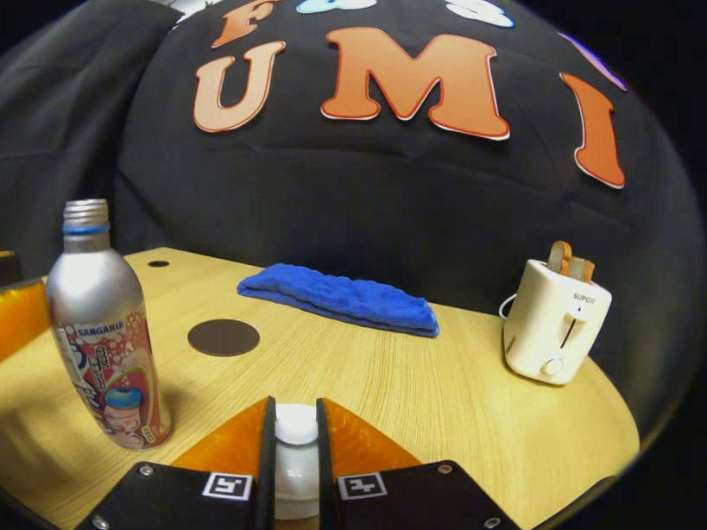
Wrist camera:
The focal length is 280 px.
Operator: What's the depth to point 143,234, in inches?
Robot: 28.1 in.
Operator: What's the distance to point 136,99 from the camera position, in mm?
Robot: 584 mm.
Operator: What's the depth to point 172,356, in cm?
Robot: 25.8 cm.
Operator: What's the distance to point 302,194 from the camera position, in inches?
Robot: 22.3 in.
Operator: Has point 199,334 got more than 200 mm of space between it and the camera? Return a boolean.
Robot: True
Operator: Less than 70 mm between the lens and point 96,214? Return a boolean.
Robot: False
